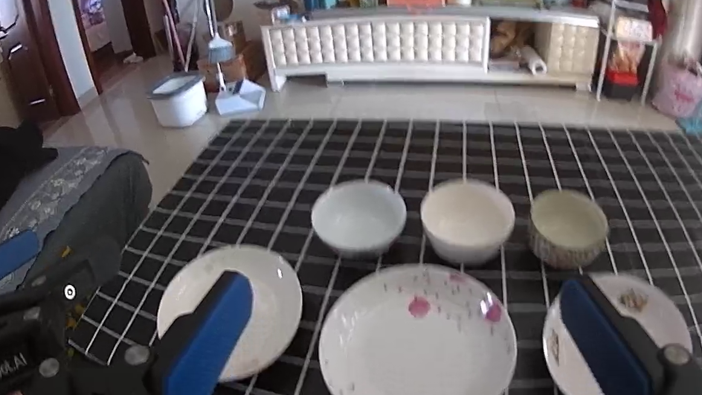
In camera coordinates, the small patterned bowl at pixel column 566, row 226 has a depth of 44.9 centimeters.
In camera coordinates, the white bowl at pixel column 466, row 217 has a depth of 46.8 centimeters.
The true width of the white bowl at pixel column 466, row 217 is 10.9 centimeters.
